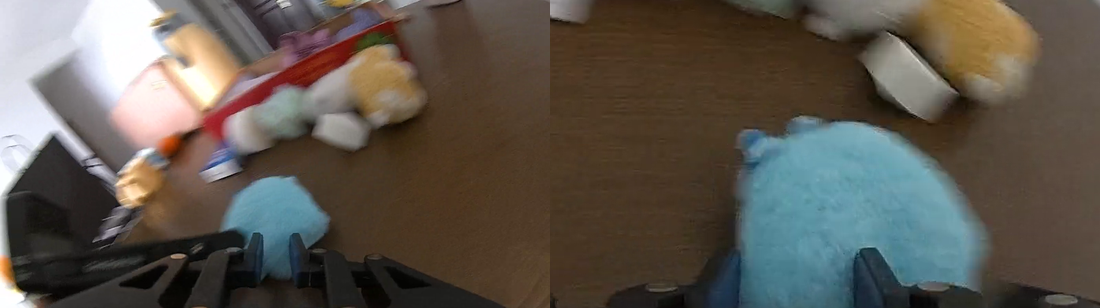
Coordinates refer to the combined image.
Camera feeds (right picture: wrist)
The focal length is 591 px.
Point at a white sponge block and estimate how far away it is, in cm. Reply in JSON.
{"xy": [911, 79], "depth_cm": 27.2}
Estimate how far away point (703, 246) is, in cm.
18.1
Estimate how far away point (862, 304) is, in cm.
12.8
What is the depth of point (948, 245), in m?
0.162
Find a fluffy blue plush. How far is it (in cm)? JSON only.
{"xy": [851, 204], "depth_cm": 15.7}
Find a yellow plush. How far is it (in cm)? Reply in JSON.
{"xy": [978, 24], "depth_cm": 29.5}
